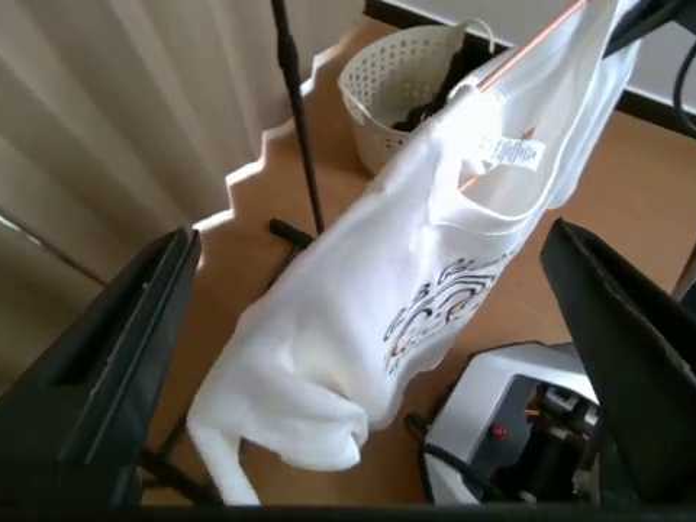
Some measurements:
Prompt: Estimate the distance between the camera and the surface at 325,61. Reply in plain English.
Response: Seen from the camera, the surface at 325,61 lies at a depth of 166 centimetres.

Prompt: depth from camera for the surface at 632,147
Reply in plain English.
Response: The distance from the camera to the surface at 632,147 is 154 centimetres.

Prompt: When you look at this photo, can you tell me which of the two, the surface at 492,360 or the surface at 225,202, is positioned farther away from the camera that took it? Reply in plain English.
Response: Between the surface at 492,360 and the surface at 225,202, the more distant from the lens is the surface at 225,202.

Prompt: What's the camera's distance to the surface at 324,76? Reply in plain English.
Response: The distance between the lens and the surface at 324,76 is 169 centimetres.

